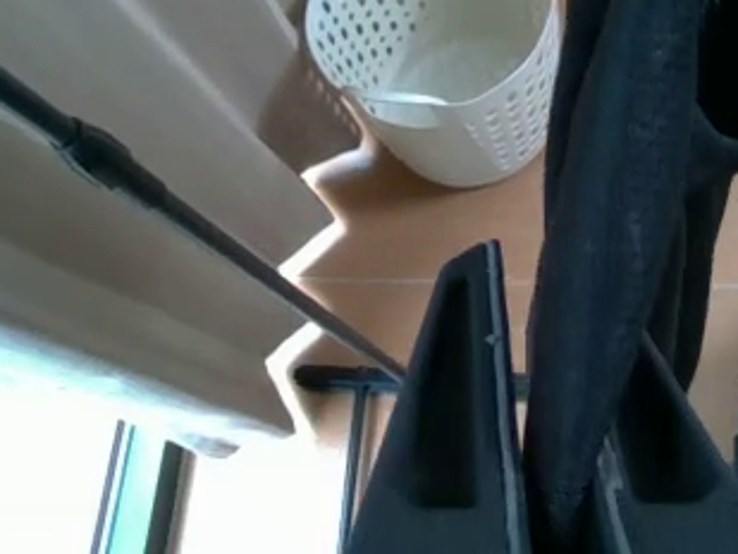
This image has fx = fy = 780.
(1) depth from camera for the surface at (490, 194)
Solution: Roughly 53.6 in.
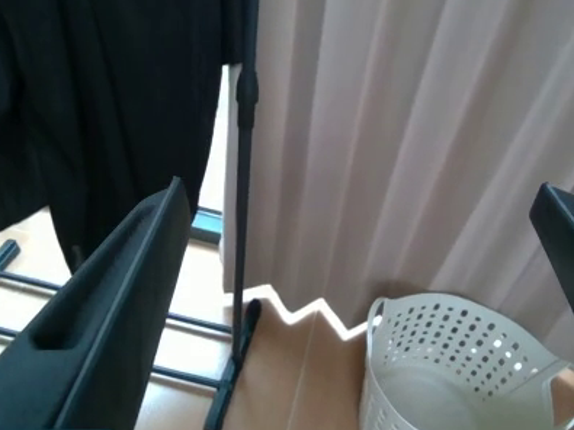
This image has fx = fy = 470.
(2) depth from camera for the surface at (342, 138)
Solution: Roughly 39.0 in.
